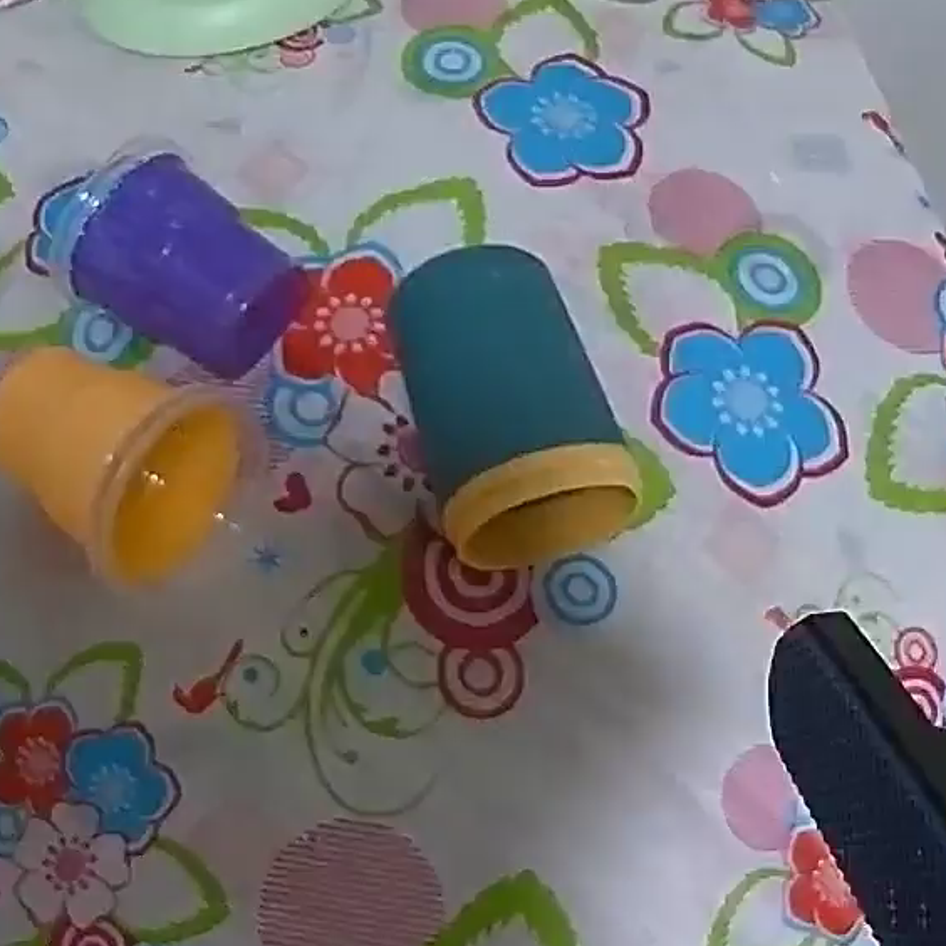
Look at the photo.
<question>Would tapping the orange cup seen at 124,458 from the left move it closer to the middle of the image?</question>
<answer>yes</answer>
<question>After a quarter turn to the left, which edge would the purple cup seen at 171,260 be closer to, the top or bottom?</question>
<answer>bottom</answer>
